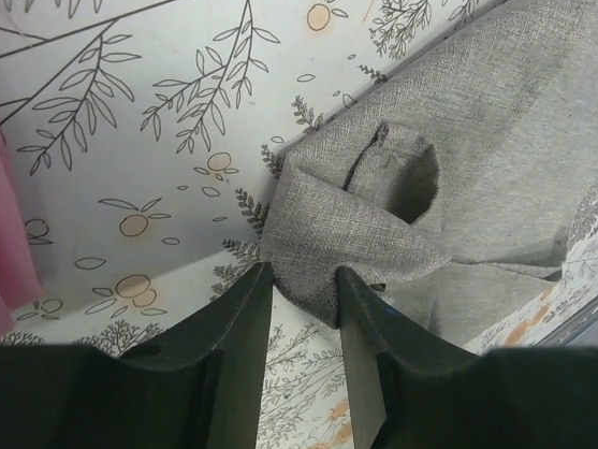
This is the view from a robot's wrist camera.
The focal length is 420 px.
From where this photo was taken, how far away is the spot at 224,132 in centimeters?
Estimated at 13.5 cm.
i need the depth for the spot at 69,163
Use centimeters.
Depth: 11.5 cm.
Where along the depth axis is the spot at 538,273, counting from the camera in centimeters?
30.5 cm.
